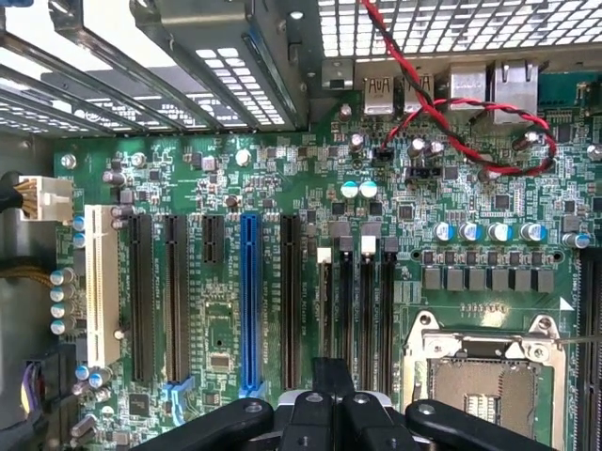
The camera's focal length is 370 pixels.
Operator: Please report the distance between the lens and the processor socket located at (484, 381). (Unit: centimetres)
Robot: 18.2 cm
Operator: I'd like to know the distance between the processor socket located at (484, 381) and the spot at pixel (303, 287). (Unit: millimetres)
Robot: 101 mm
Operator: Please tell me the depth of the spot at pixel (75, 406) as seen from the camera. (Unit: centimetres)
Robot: 20.8 cm
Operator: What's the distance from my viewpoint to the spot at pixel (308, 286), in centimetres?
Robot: 19.3 cm
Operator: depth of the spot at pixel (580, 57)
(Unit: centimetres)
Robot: 14.8 cm
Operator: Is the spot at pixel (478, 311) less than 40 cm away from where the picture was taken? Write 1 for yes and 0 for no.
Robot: 1
